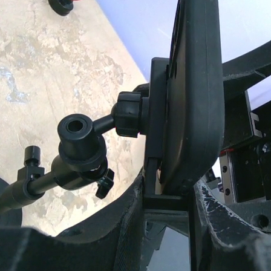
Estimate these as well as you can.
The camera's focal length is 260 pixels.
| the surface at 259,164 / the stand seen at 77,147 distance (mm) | 132 |
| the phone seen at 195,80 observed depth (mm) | 86 |
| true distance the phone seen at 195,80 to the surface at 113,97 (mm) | 507 |
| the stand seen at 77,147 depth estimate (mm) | 167 |
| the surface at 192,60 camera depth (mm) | 89 |
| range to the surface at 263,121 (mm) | 195 |
